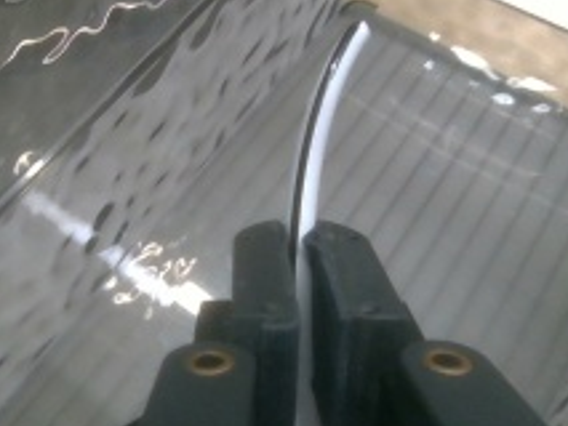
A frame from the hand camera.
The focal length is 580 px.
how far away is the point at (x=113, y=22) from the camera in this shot 218 mm
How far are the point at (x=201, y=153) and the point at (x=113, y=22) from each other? 60 mm
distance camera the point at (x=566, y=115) 250 mm
